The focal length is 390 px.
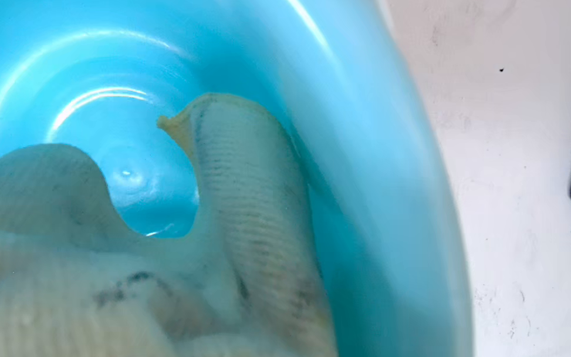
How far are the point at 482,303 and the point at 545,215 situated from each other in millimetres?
87

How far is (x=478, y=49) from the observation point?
1.027 ft

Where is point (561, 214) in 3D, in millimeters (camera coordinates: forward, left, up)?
(317, -230, -28)

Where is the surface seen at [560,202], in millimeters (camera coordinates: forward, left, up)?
(318, -228, -18)

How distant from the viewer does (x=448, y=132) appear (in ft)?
1.003

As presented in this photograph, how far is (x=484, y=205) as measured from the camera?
307 mm

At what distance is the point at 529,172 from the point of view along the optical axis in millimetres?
315

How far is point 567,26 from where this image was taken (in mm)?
326

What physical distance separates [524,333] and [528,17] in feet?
0.790

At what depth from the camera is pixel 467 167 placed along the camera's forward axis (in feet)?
1.006

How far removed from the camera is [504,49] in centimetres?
31.6

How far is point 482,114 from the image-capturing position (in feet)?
1.020
